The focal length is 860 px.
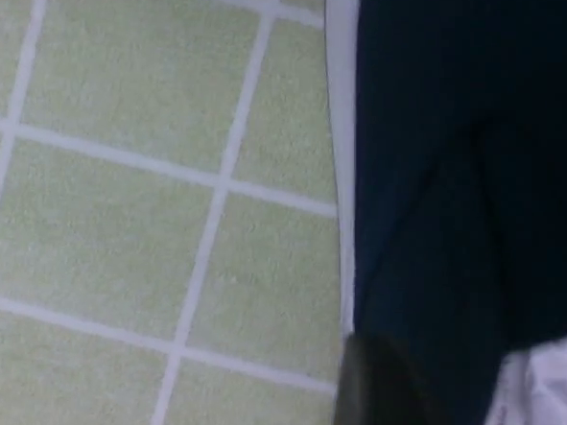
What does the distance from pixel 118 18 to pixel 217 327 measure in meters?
0.072

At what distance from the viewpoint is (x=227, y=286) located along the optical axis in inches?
7.63

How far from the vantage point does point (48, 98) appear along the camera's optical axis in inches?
7.20

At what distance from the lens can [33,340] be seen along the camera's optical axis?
190mm

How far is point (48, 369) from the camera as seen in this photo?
19.2 centimetres

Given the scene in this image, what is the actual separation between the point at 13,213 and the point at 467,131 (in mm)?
98

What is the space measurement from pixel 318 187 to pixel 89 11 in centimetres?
6.3

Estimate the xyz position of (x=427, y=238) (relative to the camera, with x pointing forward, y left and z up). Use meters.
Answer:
(0.148, -0.023, -0.004)

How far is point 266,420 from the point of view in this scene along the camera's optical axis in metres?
0.199

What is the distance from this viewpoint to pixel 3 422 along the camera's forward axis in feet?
0.630

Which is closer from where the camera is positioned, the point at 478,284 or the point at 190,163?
the point at 478,284

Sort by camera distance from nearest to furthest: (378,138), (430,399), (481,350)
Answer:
(430,399) < (481,350) < (378,138)

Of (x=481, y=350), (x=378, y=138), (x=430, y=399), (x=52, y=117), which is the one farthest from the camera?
(x=52, y=117)

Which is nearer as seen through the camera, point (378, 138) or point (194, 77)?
point (378, 138)

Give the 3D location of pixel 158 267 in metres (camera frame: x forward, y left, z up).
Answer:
(0.191, 0.028, -0.012)

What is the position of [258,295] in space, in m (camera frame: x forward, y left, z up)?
(0.195, 0.006, -0.019)

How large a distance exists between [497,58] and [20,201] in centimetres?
10.3

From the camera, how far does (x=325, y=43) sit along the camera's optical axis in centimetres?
18.9

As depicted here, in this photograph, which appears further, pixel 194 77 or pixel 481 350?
pixel 194 77

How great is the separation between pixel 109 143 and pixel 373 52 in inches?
2.40

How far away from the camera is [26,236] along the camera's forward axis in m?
0.187

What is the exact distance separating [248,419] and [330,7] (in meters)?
0.094

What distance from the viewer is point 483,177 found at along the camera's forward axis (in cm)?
14.4
